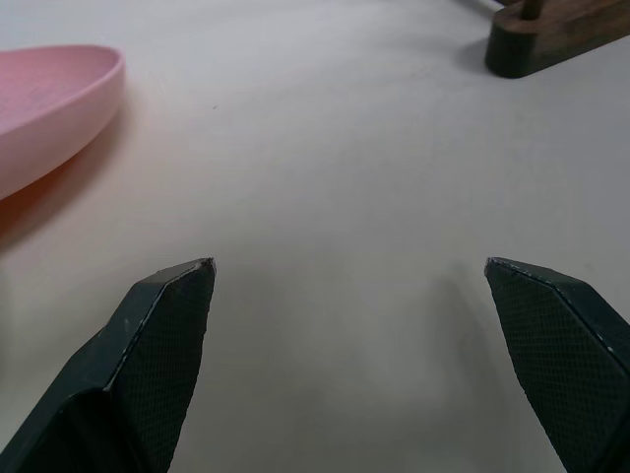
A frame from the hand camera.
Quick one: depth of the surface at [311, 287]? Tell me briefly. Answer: In camera coordinates, the surface at [311, 287] has a depth of 0.117 meters.
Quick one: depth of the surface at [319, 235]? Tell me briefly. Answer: In camera coordinates, the surface at [319, 235] has a depth of 0.130 meters.
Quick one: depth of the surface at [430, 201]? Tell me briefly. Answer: In camera coordinates, the surface at [430, 201] has a depth of 0.132 meters.
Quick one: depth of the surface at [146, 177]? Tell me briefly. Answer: In camera coordinates, the surface at [146, 177] has a depth of 0.158 meters.
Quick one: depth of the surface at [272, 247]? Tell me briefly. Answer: In camera coordinates, the surface at [272, 247] has a depth of 0.128 meters.
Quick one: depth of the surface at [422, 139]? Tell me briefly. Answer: In camera coordinates, the surface at [422, 139] has a depth of 0.151 meters.
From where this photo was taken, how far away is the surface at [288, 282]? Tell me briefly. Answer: From where the picture was taken, the surface at [288, 282] is about 0.119 meters away.
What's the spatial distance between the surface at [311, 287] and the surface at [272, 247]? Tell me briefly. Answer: A string stretched from the surface at [311, 287] to the surface at [272, 247] would measure 0.021 meters.
